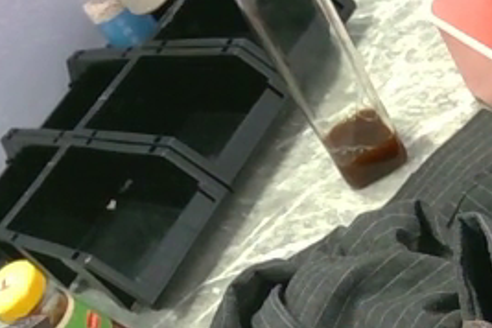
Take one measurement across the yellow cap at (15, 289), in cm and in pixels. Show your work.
Physical size ~ 3.2 cm
Edges: (1, 319), (29, 263)
Size in the image = sqrt((29 - 1)**2 + (319 - 263)**2) = 63 px
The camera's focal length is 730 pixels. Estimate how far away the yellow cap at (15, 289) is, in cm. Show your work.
Distance = focal length * physical size / size in the image = 730 * 3.2 / 63 = 37.1 cm
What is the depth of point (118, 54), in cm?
76.4
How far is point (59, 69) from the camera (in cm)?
88.7
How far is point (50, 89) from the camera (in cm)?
88.6
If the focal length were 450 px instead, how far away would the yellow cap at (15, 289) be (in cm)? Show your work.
Distance = focal length * physical size / size in the image = 450 * 3.2 / 63 = 22.9 cm
